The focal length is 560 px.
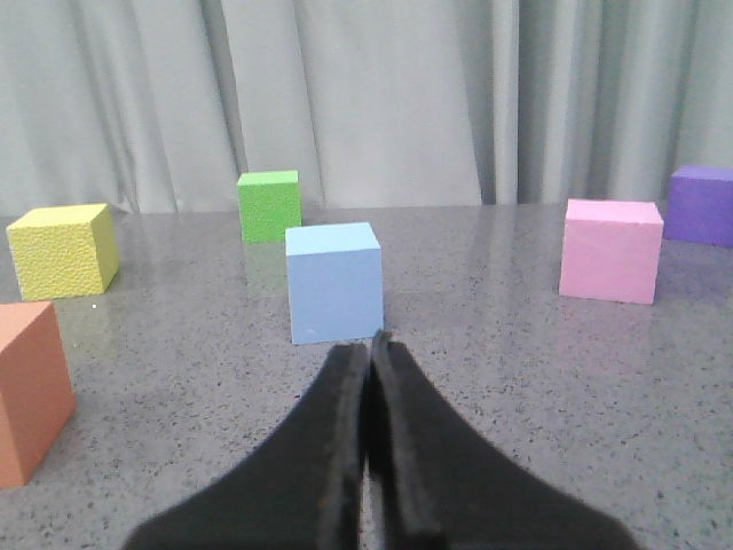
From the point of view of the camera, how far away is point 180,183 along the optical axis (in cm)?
70.0

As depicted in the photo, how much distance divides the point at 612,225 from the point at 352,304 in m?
0.189

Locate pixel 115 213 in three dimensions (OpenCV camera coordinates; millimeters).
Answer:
(-322, -46, 722)

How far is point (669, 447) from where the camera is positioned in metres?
0.253

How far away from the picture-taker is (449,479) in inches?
2.64

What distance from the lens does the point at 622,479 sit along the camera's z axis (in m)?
0.235

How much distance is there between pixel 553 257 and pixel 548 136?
24.2 centimetres

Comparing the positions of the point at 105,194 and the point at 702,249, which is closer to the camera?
the point at 702,249

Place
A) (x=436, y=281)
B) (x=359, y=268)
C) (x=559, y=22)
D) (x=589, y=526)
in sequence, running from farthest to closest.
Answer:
1. (x=559, y=22)
2. (x=436, y=281)
3. (x=359, y=268)
4. (x=589, y=526)

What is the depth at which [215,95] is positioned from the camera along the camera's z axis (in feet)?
2.197

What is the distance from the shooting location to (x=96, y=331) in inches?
15.56

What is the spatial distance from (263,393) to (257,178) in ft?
1.043

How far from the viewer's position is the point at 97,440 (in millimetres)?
276

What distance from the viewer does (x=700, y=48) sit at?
670mm

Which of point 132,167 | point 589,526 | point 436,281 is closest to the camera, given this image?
point 589,526

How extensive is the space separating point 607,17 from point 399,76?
258mm

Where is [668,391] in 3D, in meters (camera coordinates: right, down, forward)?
(0.157, 0.074, 0.295)

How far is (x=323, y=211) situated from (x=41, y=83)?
364mm

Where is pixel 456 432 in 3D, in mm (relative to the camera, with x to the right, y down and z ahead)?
(13, 26, 80)

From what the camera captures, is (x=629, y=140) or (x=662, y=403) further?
(x=629, y=140)

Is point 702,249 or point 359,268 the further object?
point 702,249

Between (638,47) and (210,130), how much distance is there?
50.9 centimetres

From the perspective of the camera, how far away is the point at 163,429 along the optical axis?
28.2cm
